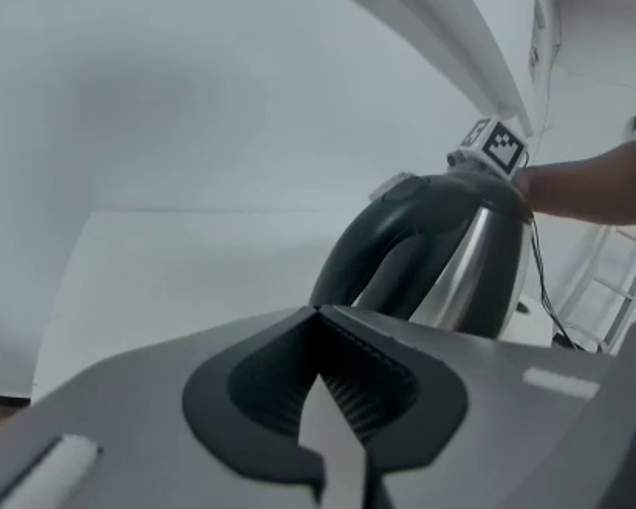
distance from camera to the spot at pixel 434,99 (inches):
25.1
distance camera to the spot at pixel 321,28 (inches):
13.3
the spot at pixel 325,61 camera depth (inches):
15.3
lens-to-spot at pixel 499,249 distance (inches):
5.9
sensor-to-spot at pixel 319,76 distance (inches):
15.9
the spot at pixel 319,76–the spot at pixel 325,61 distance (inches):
1.5
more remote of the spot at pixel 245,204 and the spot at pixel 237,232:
spot at pixel 245,204
